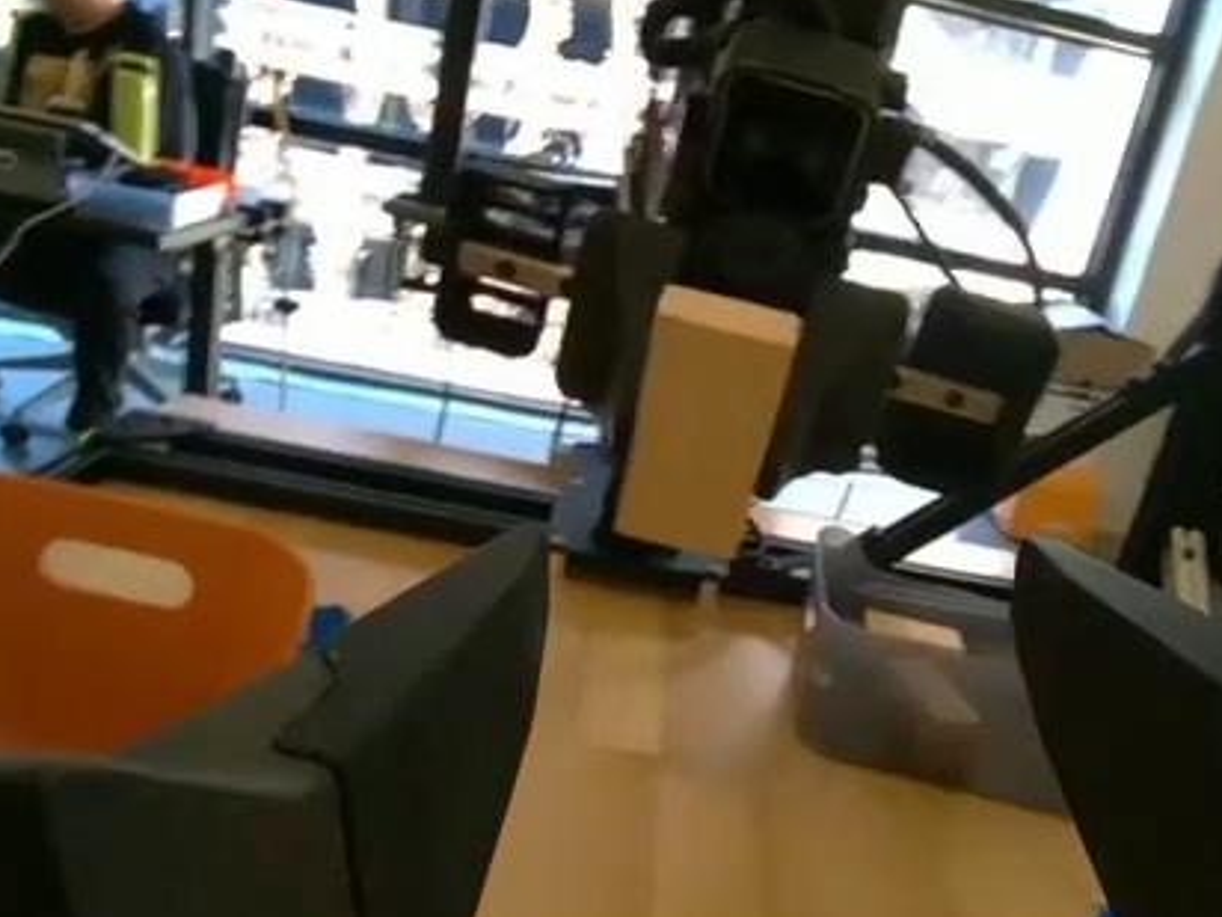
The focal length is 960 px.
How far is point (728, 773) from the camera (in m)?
0.48
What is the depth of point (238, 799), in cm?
4.8
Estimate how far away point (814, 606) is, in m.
0.52
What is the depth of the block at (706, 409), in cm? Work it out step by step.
Physical size ≈ 7.1 cm
Endpoints: (672, 547), (734, 300)
Size in the image = √((734 − 672)² + (547 − 300)²) = 255 px
Depth = focal length × physical size ÷ size in the image = 960 × 7.1 ÷ 255 = 26.7 cm
